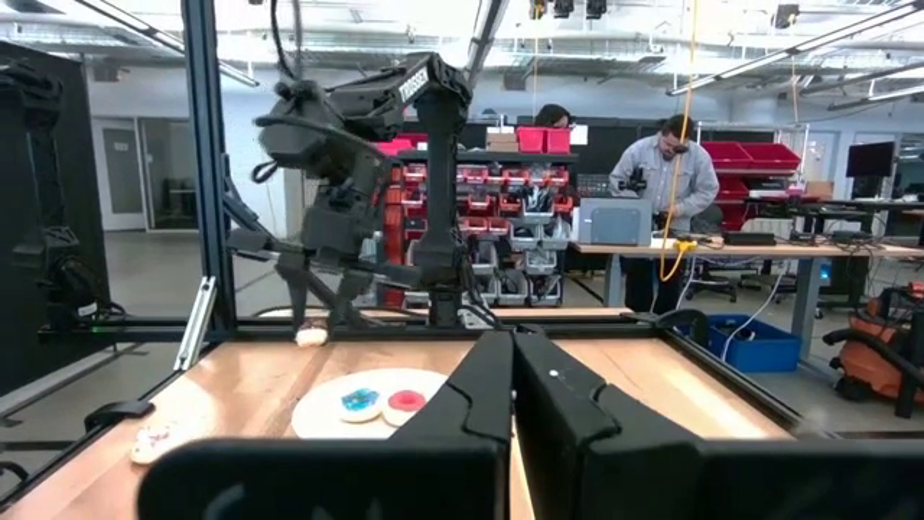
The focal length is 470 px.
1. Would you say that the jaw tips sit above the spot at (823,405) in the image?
yes
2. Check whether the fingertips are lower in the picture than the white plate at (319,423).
no
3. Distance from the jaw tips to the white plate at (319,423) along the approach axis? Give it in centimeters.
30.4 centimeters
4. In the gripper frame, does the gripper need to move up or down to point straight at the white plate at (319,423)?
down
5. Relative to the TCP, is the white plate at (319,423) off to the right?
no
